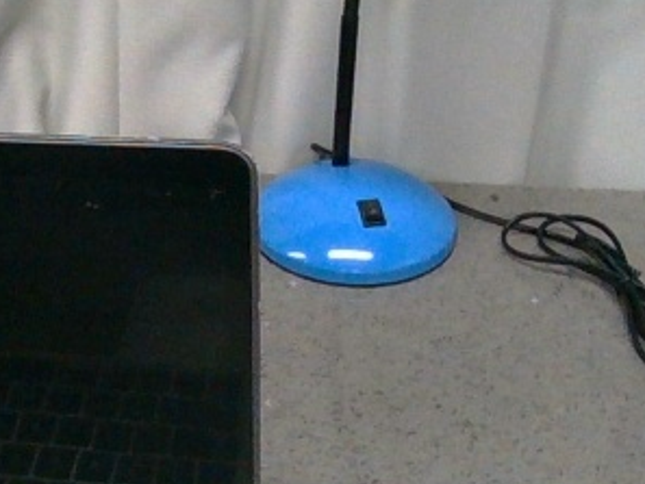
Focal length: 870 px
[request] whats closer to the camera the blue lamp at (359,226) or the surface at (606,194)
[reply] The blue lamp at (359,226)
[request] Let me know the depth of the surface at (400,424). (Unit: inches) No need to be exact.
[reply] 18 in
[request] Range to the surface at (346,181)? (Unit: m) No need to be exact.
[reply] 0.60 m
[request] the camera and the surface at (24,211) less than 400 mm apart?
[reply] Yes
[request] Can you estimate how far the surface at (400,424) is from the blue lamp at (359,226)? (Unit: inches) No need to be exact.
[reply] 6 in
